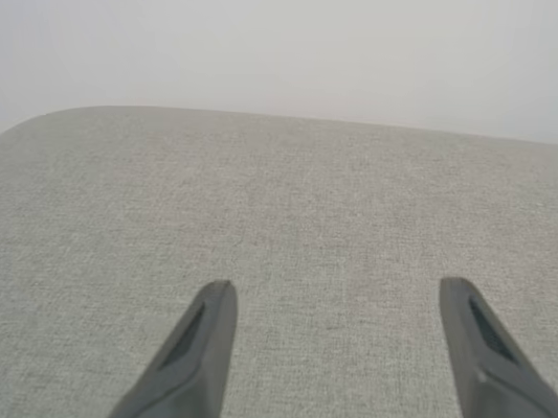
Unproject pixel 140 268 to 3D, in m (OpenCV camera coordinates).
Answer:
(-0.076, 0.034, 0.296)

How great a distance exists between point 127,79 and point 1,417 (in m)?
0.581

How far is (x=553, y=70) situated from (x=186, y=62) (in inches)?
18.89

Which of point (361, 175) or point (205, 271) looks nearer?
point (205, 271)

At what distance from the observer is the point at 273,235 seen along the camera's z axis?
1.043 feet

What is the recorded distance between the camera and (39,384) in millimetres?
232

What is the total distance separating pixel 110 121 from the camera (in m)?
0.501

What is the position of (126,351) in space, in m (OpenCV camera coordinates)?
(-0.070, 0.067, 0.245)

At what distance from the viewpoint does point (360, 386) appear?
0.736 ft

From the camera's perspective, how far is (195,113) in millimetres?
524

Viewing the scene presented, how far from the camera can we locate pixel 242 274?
0.288 m

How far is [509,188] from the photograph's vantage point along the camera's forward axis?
1.210 ft

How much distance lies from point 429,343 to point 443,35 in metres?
0.505

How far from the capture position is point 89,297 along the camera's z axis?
0.909 ft

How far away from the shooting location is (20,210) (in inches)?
14.19

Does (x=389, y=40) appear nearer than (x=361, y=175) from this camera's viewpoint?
No

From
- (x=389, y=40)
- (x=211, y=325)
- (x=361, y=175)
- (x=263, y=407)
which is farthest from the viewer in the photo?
(x=389, y=40)

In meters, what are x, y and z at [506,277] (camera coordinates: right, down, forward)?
(0.132, 0.039, 0.279)

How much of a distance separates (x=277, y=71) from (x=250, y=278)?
465 millimetres

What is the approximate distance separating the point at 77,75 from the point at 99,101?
1.66 inches

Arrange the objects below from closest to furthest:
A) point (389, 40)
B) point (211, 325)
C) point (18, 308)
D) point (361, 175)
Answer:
1. point (211, 325)
2. point (18, 308)
3. point (361, 175)
4. point (389, 40)

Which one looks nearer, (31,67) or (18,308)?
(18,308)
